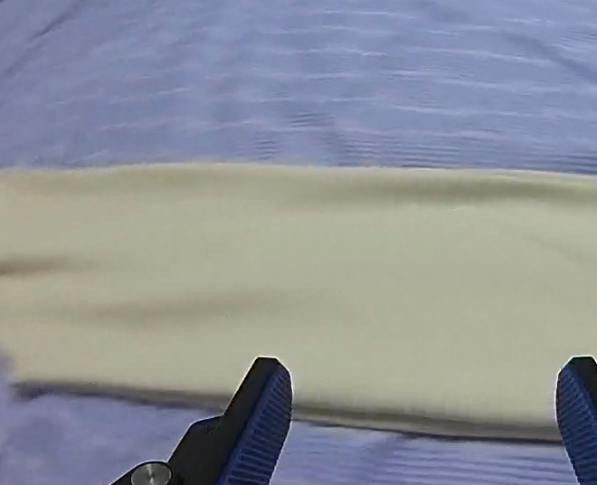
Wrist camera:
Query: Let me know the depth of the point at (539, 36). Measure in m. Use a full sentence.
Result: The camera sees the point at (539, 36) at a depth of 0.625 m.
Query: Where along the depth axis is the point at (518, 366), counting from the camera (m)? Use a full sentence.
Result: The point at (518, 366) lies at roughly 0.361 m from the camera.
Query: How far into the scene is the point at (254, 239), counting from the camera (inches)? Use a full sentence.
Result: Relative to the camera, the point at (254, 239) sits at a depth of 19.7 in.
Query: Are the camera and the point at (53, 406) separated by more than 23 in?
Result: No.
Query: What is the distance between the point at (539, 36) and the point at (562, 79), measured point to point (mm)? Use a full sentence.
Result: The actual distance between the point at (539, 36) and the point at (562, 79) is close to 101 mm.
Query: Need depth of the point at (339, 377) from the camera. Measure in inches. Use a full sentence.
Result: The point at (339, 377) is at a depth of 15.4 in.
